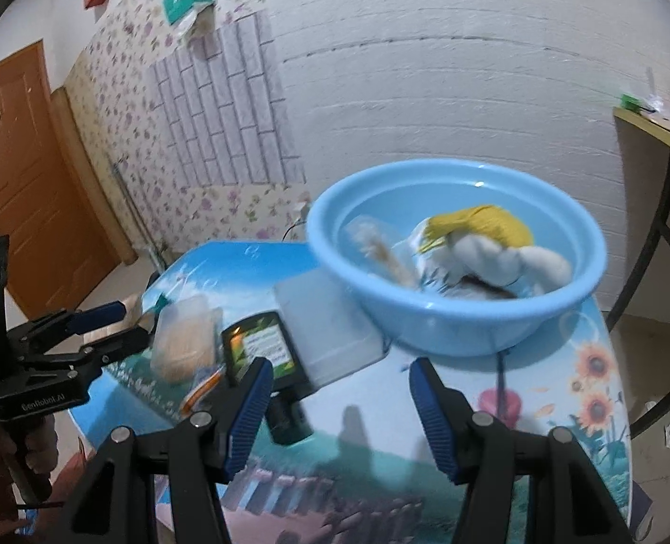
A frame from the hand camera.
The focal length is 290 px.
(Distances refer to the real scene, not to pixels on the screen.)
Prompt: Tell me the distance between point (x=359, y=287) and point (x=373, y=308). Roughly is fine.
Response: About 6 cm.

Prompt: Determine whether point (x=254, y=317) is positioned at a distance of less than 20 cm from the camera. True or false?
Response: False.

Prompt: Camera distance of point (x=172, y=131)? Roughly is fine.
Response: About 93 cm.

